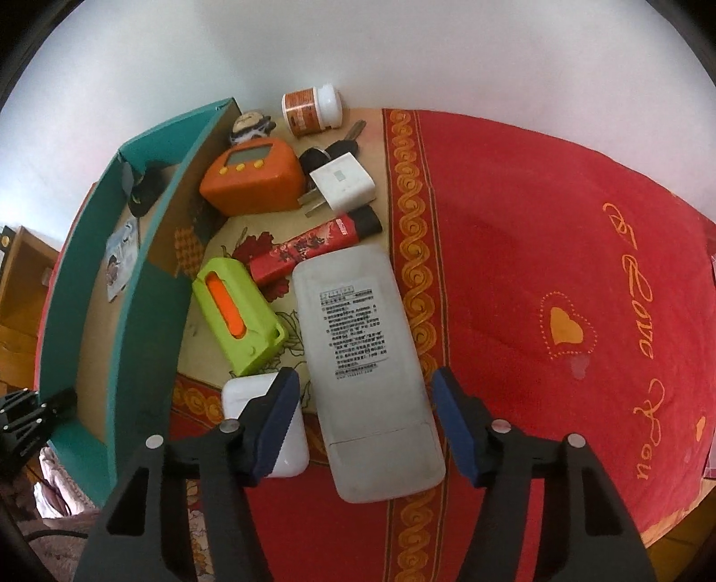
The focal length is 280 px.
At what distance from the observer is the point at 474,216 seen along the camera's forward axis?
0.528ft

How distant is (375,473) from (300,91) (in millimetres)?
260

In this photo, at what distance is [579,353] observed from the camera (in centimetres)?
12.7

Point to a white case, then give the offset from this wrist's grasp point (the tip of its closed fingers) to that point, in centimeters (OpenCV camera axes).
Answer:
[297,452], offset (-3.2, 3.6, -1.6)

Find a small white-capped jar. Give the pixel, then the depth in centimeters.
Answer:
[310, 107], 17.2 centimeters

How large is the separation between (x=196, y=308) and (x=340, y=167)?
133 millimetres

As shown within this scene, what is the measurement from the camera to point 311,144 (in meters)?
0.20

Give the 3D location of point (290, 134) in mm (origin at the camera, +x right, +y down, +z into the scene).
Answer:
(-65, -146, 205)

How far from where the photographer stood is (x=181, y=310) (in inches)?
6.11

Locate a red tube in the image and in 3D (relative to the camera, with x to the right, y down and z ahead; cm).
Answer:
[313, 246], at (-2.9, -3.0, 15.4)

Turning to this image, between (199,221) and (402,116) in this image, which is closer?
(199,221)

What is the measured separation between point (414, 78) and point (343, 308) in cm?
19.6

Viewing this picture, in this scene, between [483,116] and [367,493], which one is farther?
[483,116]

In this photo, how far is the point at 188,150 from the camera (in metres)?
0.20

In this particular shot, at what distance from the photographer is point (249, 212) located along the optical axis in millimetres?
177

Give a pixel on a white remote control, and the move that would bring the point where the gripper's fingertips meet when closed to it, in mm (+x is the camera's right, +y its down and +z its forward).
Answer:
(362, 358), offset (-2, -9, -4)

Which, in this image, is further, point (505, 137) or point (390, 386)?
point (505, 137)

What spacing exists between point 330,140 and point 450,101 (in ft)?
0.36

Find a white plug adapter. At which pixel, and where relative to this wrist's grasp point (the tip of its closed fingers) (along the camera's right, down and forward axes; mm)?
(342,178), offset (-14, -110, 26)

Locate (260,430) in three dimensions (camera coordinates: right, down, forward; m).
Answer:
(-0.032, 0.040, 0.074)

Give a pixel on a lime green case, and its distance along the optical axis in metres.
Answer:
(236,313), 0.138 metres

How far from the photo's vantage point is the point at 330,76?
0.573ft

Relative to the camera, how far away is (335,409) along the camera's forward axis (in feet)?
0.39
